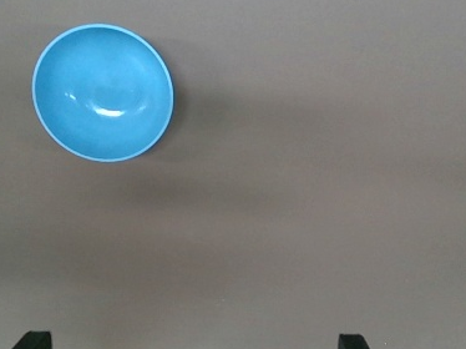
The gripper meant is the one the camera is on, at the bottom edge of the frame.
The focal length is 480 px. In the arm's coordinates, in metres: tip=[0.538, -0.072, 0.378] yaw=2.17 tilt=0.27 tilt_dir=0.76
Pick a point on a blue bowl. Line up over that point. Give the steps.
Blue bowl: at (104, 94)
Where the gripper would land: (201, 96)
Error right in the image ~ -0.100 m
Error up in the image ~ 0.009 m
Image right, in the arm's axes = (cos(yaw), sin(yaw)) = (cos(2.17), sin(2.17)) = (-0.564, 0.826)
Image up, in the arm's axes = (-sin(yaw), cos(yaw)) = (-0.826, -0.564)
Move = error right * image right + error up * image up = -0.100 * (-0.564, 0.826) + 0.009 * (-0.826, -0.564) = (0.049, -0.088) m
Target = tip + move = (0.538, -0.072) + (0.049, -0.088) = (0.587, -0.160) m
Length of the move = sqrt(0.049**2 + (-0.088)**2) = 0.101 m
Lined up before the move (within 0.02 m)? 0.101 >= 0.02, so no
